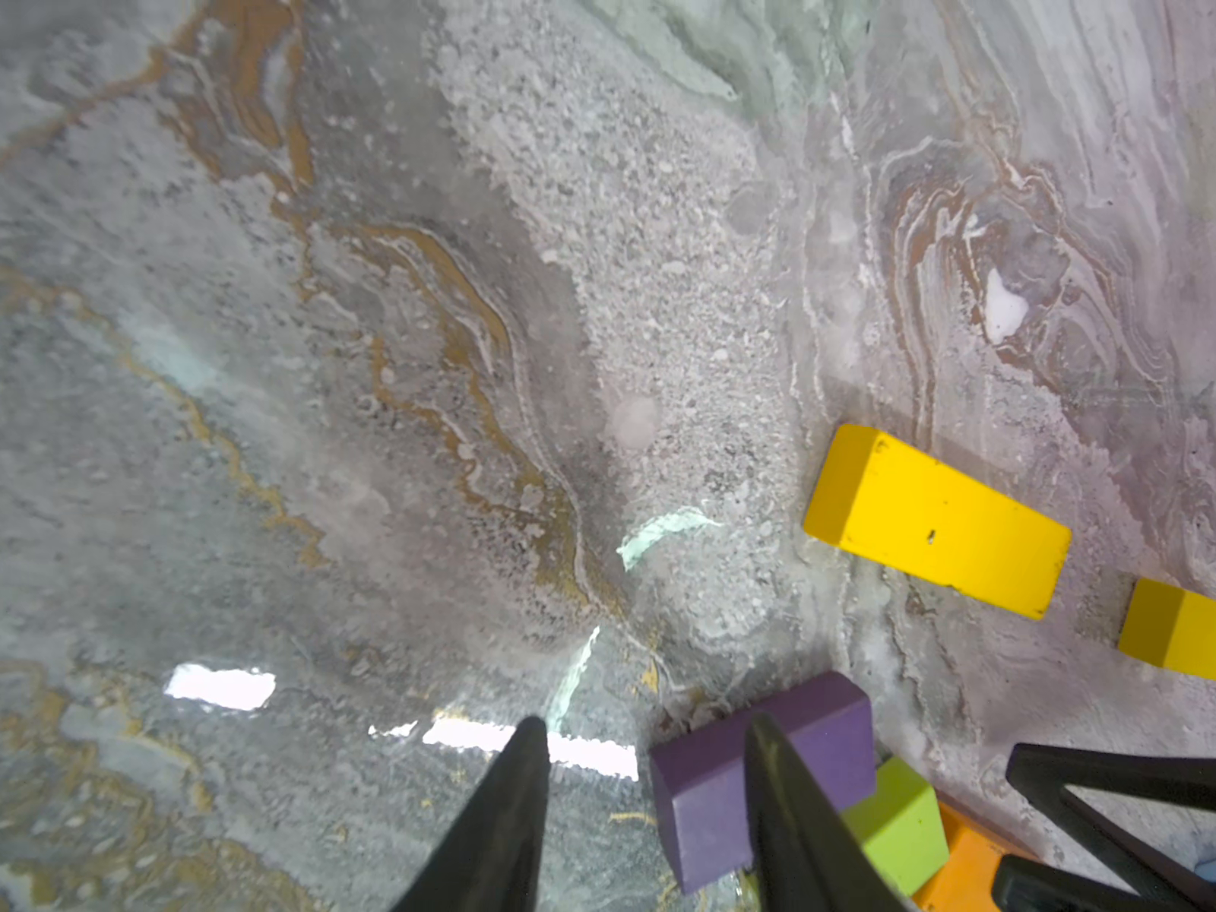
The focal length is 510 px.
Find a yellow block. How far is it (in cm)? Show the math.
Pixel: (899, 508)
Edge pixels: (920, 576), (959, 472)
Size in pixels = √((959 - 920)² + (576 - 472)²) = 111 px
Physical size ≈ 2.8 cm
Distance = focal length × physical size / size in pixels = 510 × 2.8 / 111 = 12.9 cm
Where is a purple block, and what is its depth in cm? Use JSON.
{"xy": [823, 710], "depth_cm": 13.5}
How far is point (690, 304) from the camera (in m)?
0.121
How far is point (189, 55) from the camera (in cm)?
8.3
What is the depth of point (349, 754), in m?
0.106
